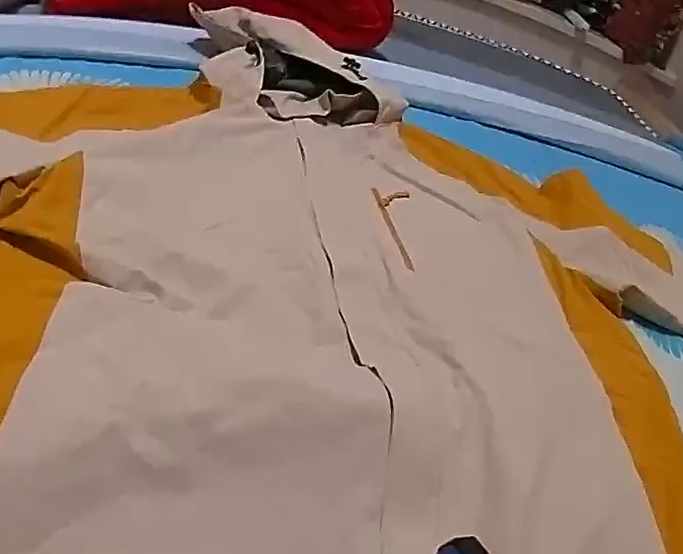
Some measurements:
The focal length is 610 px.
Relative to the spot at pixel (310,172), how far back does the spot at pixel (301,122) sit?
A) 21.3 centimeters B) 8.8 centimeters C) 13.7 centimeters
B
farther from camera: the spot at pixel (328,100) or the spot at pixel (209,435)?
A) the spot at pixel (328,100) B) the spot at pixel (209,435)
A
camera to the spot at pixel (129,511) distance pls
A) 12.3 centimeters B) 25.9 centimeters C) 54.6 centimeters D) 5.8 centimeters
B
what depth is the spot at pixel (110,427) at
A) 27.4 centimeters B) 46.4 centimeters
A
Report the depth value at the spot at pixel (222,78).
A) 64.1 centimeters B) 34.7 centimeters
A
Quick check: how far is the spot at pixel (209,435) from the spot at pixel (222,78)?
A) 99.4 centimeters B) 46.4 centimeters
B
